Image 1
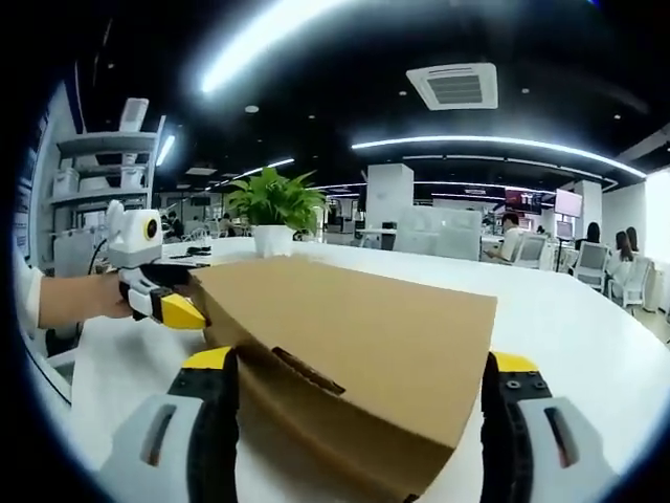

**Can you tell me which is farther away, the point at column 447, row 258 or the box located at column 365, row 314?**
the point at column 447, row 258

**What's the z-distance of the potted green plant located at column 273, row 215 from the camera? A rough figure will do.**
around 0.7m

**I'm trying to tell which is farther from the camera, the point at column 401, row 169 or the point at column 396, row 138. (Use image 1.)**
the point at column 401, row 169

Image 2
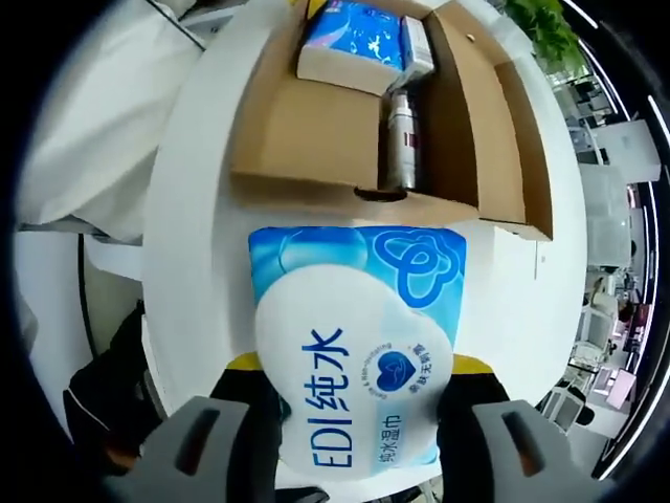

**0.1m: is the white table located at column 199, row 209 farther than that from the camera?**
yes

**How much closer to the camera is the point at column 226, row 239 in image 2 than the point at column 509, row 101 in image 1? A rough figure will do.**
1.6m

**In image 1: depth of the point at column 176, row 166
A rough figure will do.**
around 3.9m

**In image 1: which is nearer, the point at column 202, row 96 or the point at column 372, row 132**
the point at column 202, row 96

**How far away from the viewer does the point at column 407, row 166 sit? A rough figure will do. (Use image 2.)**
around 0.2m

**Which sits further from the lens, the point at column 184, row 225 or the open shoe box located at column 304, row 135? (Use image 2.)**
the open shoe box located at column 304, row 135

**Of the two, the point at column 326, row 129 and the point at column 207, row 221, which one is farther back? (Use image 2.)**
the point at column 326, row 129

